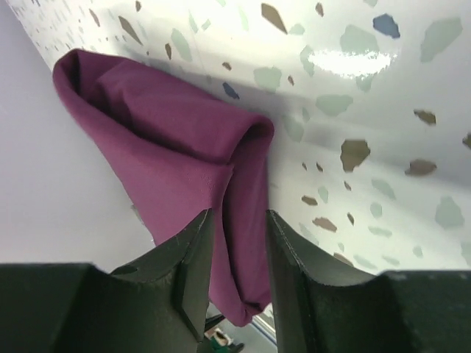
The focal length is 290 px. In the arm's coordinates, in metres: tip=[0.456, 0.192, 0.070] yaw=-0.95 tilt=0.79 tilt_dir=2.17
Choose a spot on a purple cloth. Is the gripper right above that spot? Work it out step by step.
Purple cloth: pixel (185, 152)
Spot straight below the gripper: (308, 158)
Gap right in the image: about -0.051 m
Gap up in the image: about 0.006 m
Image right, in the arm's axes = (cos(yaw), sin(yaw)) = (cos(-0.95), sin(-0.95)) = (0.582, -0.813)
Image up, in the arm's axes = (-sin(yaw), cos(yaw)) = (0.813, 0.582)
Move = gap right * image right + gap up * image up = -0.051 * (0.582, -0.813) + 0.006 * (0.813, 0.582) = (-0.025, 0.045) m
Target = tip + move = (0.456, 0.192) + (-0.025, 0.045) = (0.431, 0.237) m
Length of the move = sqrt((-0.025)^2 + 0.045^2) = 0.051 m
Lined up (within 0.02 m)? 0.051 >= 0.02, so no
